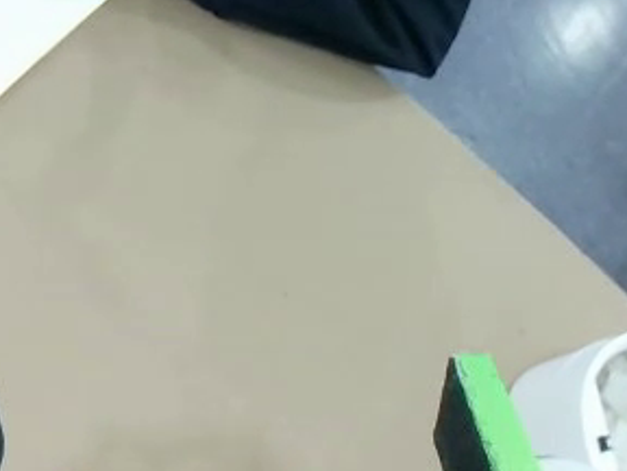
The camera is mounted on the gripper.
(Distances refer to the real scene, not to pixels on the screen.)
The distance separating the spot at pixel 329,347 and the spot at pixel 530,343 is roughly 0.17 meters.
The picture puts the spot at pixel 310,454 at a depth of 0.58 meters.
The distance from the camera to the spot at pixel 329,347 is 0.60 meters.
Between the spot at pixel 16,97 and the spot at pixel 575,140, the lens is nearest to the spot at pixel 16,97.
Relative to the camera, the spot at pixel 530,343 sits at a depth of 0.63 meters.
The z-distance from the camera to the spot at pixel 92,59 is 0.64 meters.
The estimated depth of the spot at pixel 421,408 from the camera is 0.60 meters.
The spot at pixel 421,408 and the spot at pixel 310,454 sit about 0.09 meters from each other.
